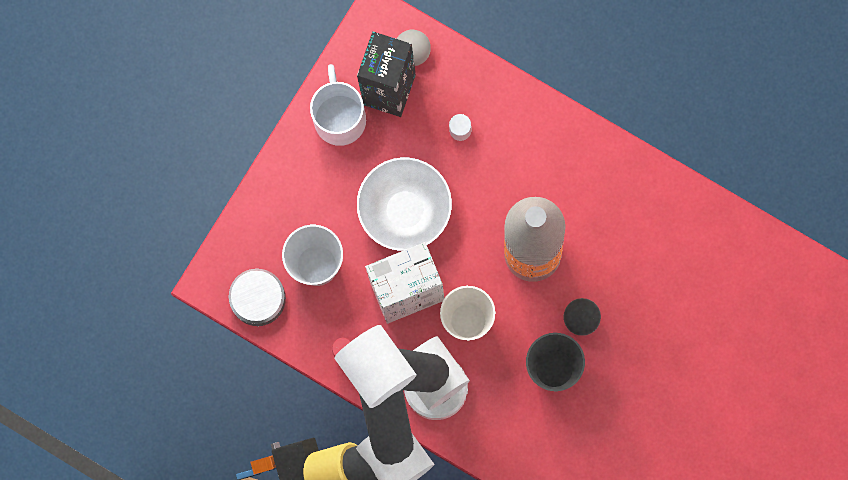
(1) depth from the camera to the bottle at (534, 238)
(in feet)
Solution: 12.6
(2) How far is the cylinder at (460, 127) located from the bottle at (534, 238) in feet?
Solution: 1.1
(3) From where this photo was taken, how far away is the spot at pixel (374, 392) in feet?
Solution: 11.2
